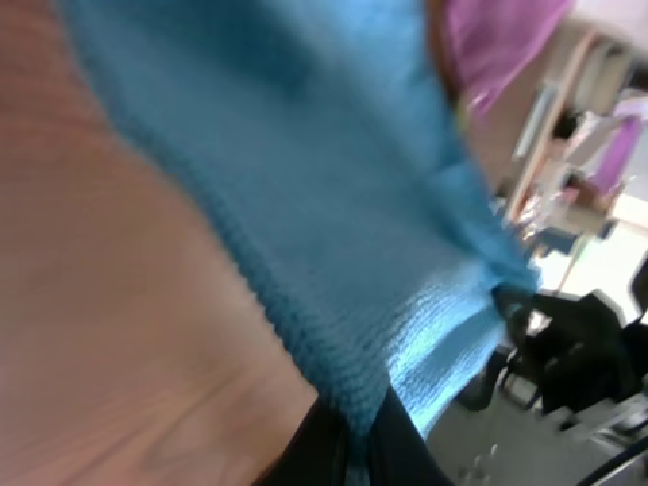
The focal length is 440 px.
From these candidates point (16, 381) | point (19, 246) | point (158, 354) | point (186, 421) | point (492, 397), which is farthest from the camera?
point (492, 397)

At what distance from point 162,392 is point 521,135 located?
0.936 metres

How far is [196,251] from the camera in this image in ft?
0.912

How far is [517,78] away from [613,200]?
57.23 inches

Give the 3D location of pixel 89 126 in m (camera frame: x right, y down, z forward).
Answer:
(-0.099, -0.050, 0.192)

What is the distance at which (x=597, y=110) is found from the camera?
3.761ft

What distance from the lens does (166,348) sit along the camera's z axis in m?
0.292

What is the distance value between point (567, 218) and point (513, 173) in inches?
26.80

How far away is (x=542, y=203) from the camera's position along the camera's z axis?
123.3 centimetres

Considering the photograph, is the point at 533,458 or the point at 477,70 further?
the point at 533,458

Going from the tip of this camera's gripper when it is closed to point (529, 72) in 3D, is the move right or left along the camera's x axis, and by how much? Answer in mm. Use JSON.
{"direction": "right", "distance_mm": 372}

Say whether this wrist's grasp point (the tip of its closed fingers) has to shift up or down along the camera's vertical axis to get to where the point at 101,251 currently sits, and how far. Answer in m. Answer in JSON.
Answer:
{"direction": "up", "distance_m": 0.030}

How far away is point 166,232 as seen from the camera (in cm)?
25.1

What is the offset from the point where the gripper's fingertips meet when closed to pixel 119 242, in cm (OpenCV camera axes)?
(-10.9, -3.4, 13.4)

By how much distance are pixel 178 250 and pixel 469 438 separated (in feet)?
9.597

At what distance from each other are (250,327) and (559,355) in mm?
235

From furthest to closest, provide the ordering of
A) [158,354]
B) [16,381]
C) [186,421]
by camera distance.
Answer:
[186,421] > [158,354] > [16,381]

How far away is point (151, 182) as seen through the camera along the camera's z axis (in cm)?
22.9

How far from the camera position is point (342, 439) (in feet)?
0.225

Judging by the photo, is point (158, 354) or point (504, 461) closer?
point (158, 354)

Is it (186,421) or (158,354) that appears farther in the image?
(186,421)

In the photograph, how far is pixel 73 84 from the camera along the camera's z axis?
0.589 ft

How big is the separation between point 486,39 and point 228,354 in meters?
0.384

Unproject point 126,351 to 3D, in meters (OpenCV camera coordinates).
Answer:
(-0.116, 0.064, 0.265)

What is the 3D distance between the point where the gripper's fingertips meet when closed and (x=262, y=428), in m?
0.418

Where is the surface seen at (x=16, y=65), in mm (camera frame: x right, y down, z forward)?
(-109, -63, 162)

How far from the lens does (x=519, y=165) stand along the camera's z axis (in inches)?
43.48
